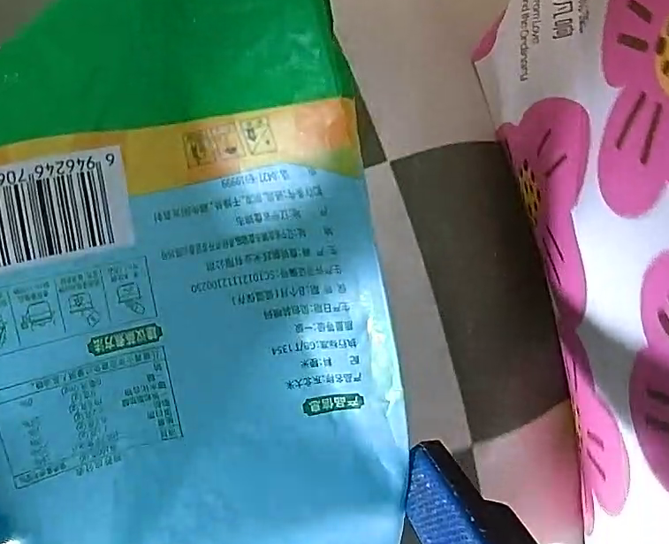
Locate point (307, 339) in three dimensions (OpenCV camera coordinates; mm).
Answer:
(-5, 12, 95)

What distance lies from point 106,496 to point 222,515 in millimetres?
21

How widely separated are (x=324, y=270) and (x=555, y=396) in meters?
0.070

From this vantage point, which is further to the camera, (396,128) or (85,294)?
(396,128)

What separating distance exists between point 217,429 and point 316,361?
2.1cm

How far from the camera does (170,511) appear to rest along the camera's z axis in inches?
3.42

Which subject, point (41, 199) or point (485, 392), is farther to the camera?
point (485, 392)

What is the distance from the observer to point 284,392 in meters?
0.094

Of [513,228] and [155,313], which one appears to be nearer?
[155,313]

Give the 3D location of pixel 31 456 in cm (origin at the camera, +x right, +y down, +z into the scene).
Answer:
(-5.1, 3.2, 7.9)

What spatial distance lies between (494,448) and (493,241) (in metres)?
0.048

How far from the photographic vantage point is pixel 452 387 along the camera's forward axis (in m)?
0.121

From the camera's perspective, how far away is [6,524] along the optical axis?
77 millimetres

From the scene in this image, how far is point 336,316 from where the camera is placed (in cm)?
9.6

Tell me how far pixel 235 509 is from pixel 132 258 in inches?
1.89

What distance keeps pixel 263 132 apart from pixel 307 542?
0.246ft

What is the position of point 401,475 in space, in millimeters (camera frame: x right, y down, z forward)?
(14, 38, 99)

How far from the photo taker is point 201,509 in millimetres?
88

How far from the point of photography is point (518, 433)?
0.122 meters

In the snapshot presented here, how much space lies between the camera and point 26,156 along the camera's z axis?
0.080 m

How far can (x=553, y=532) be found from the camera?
11.9 centimetres
